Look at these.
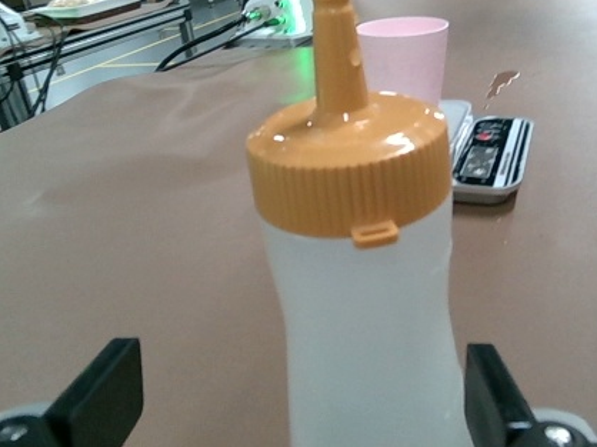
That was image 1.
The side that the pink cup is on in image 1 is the right.
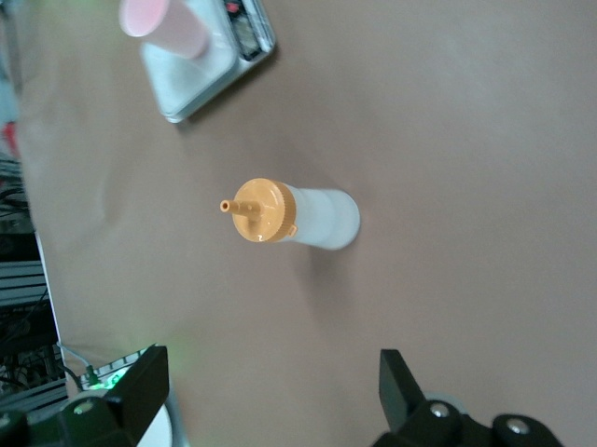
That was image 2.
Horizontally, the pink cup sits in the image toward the left.
